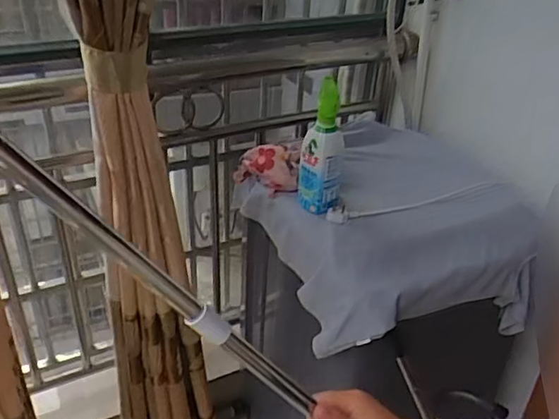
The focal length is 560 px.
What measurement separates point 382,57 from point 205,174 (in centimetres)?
123.4

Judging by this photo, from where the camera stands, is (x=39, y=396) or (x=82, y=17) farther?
(x=39, y=396)

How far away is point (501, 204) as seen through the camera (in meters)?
1.121

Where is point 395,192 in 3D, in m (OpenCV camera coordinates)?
(0.235, -0.034, 1.124)

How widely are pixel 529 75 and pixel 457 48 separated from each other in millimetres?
210

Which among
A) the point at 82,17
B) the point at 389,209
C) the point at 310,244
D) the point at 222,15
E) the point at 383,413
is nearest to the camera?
the point at 383,413

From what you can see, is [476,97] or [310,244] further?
[476,97]

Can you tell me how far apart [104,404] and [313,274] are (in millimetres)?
1003

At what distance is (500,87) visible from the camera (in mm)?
1447

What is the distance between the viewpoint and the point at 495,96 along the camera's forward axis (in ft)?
4.787

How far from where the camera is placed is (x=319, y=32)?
57.52 inches

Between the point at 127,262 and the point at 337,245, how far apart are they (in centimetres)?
64.4

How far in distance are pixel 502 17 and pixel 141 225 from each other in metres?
1.013

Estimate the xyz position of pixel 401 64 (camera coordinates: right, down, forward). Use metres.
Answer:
(0.335, -0.399, 1.528)

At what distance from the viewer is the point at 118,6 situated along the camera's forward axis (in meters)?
0.860

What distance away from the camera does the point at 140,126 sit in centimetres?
99.9

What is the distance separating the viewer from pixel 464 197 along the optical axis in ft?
3.741

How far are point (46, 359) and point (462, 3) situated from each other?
5.196 feet

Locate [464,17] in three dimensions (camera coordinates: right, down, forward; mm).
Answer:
(458, -473, 1373)

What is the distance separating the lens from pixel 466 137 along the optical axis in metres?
1.448

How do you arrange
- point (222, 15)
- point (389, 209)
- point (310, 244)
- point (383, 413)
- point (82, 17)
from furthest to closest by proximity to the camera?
1. point (222, 15)
2. point (389, 209)
3. point (310, 244)
4. point (82, 17)
5. point (383, 413)

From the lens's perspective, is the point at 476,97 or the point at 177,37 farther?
the point at 476,97

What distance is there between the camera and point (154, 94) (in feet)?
4.135
